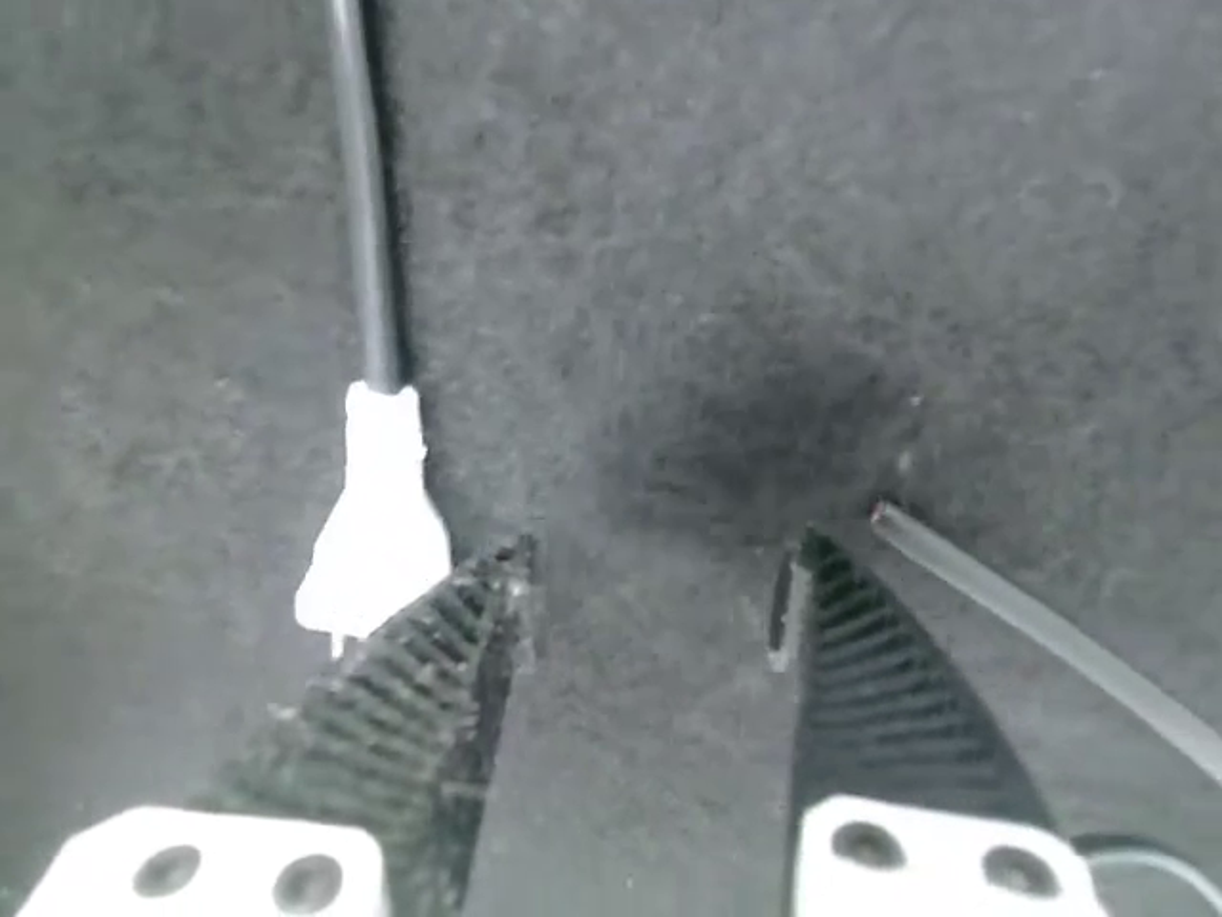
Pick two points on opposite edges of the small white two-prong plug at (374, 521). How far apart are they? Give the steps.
True span ≈ 1.8 cm
Opposite edges: (330, 510), (448, 541)
Span in pixels = √((448 − 330)² + (541 − 510)²) = 122 px
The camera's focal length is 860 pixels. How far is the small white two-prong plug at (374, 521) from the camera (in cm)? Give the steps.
Distance = focal length × true span / span in pixels = 860 × 1.8 / 122 = 12.7 cm
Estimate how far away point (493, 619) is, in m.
0.11
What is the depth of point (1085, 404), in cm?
11.2
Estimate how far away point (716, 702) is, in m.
0.15
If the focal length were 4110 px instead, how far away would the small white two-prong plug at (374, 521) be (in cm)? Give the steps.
Distance = focal length × true span / span in pixels = 4110 × 1.8 / 122 = 60.6 cm
